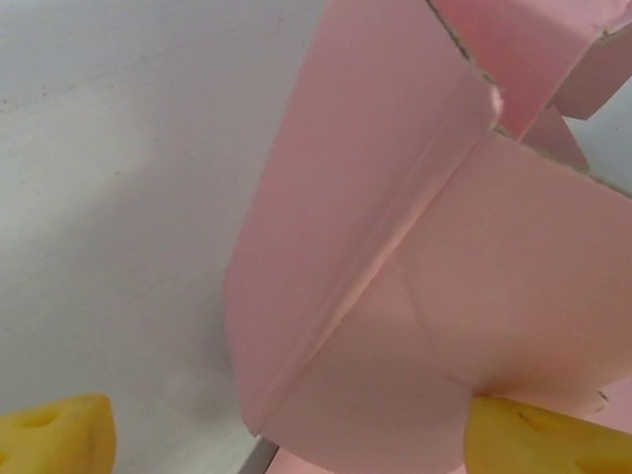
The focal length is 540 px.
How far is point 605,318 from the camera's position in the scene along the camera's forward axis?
0.251ft

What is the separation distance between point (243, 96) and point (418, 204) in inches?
5.26

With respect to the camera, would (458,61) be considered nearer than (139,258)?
Yes

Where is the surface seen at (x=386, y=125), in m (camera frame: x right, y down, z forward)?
(0.010, -0.015, 0.074)

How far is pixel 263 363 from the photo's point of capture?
0.348 ft

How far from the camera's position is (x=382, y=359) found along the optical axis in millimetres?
89

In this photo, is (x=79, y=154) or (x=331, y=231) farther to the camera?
(x=79, y=154)

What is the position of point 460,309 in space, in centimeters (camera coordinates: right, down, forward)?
(2.1, 1.0, 7.9)

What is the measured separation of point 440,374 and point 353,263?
0.026m

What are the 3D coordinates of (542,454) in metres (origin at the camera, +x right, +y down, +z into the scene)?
(0.029, 0.028, 0.072)

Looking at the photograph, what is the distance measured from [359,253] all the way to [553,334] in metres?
0.031

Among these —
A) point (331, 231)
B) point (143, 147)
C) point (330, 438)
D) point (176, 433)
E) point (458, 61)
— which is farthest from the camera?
point (143, 147)

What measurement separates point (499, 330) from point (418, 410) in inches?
1.00

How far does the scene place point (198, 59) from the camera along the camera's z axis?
184 millimetres

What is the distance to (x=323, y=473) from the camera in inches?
5.91

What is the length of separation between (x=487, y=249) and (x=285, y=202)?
4.6 cm

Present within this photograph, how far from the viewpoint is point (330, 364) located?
0.091 metres

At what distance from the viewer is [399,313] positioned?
0.081 meters

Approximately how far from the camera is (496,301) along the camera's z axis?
7.7 centimetres

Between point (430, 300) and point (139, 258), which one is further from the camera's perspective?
point (139, 258)

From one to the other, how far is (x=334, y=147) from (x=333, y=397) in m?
0.045

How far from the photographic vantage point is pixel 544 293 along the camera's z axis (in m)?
0.075

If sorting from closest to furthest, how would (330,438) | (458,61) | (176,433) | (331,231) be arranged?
(458,61) → (331,231) → (330,438) → (176,433)
